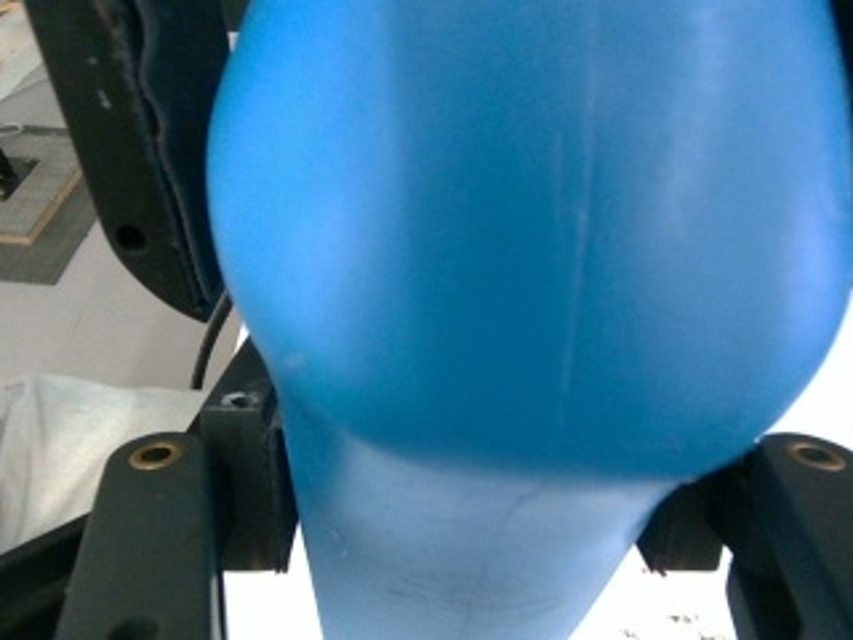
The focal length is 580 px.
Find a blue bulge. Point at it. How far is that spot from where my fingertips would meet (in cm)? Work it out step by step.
Where the fingertips would meet: pixel (439, 352), depth ≈ 11.2 cm
Blue bulge: pixel (537, 228), depth ≈ 4.1 cm
Forward = object depth - fingertip depth = 4.1 - 11.2 = -7.1 cm
Right of the fingertips ≈ 0.1 cm
Down from the fingertips ≈ -1.3 cm
Total distance = √(forward² + right² + down²) = √((-7.1)² + 0.1² + (-1.3)²) = 7.2 cm
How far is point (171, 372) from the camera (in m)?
1.184
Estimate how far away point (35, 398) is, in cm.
46.5
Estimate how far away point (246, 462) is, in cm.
7.4
